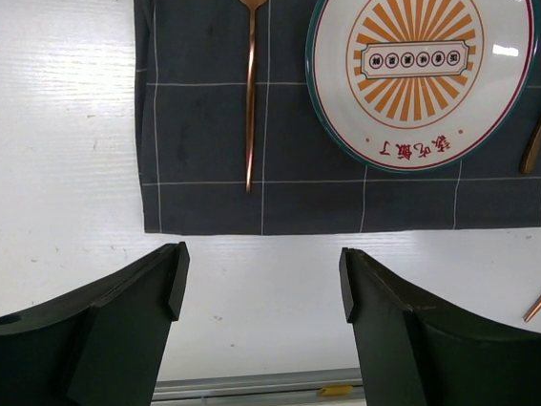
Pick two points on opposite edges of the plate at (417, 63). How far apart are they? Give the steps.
True span ≈ 19.5 cm
Edge pixels: (306, 75), (527, 75)
Span in pixels = 527 − 306 = 221 px
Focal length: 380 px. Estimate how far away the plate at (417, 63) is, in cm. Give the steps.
Depth = focal length × true span / span in pixels = 380 × 19.5 / 221 = 33.5 cm
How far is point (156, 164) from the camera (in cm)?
33.4
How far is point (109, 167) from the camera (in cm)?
33.6
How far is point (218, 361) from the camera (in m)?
0.43
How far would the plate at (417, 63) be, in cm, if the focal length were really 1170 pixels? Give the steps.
Depth = focal length × true span / span in pixels = 1170 × 19.5 / 221 = 103.2 cm
